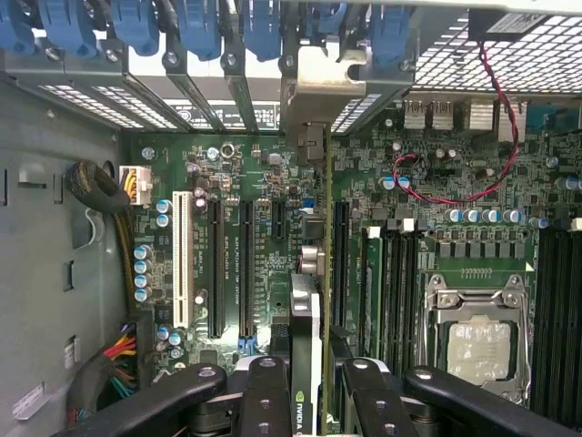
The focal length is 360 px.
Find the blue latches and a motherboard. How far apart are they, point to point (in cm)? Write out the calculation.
Blue latches: pixel (265, 27), depth: about 11.2 cm
Motherboard: pixel (274, 182), depth: about 23.6 cm
Difference in the image plane: about 3.5 cm
Depth difference = 23.6 - 11.2 = 12.4 cm
Straight-line distance = sqrt(difference in the image plane^2 + depth difference^2) = sqrt(3.5^2 + 12.4^2) = 12.9 cm
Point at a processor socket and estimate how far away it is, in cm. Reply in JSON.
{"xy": [477, 341], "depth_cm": 24.0}
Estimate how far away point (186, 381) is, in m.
0.093
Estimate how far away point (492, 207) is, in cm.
24.2
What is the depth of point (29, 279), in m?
0.148
